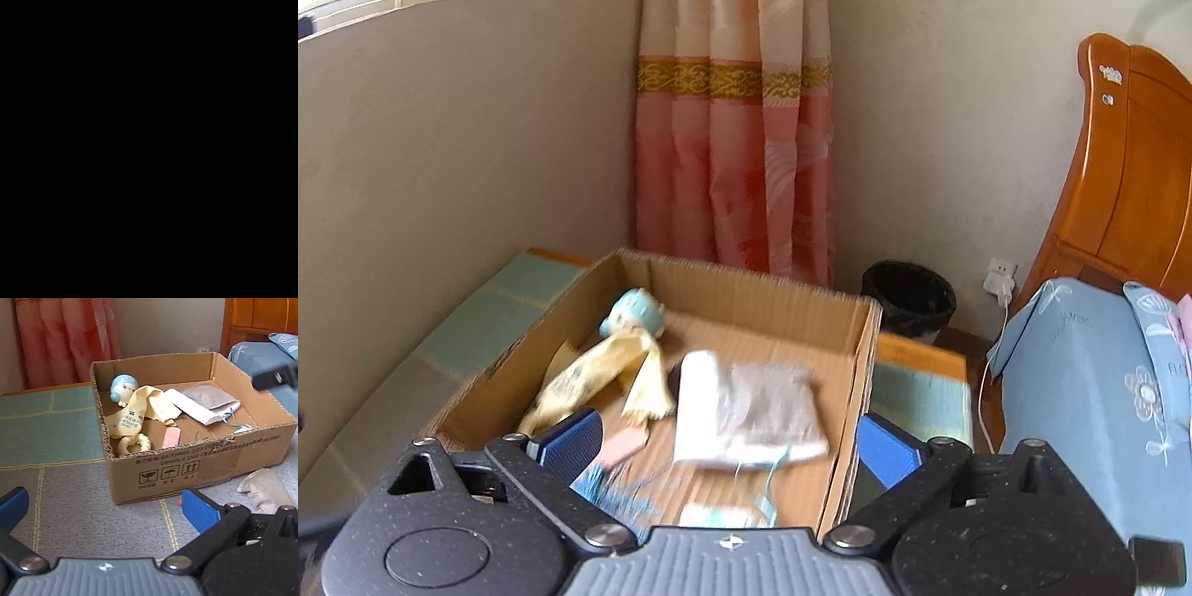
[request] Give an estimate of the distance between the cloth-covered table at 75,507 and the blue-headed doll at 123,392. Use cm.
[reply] 19.5 cm
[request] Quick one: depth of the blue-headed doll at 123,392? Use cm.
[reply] 38.2 cm
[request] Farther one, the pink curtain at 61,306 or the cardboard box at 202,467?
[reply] The pink curtain
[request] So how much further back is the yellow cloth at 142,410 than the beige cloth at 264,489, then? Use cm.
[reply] 7.0 cm
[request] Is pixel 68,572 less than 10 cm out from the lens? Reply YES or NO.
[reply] YES
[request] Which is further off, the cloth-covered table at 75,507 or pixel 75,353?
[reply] Pixel 75,353
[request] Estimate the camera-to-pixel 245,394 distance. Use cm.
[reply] 39.8 cm
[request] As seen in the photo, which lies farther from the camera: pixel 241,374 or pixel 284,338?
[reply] Pixel 284,338
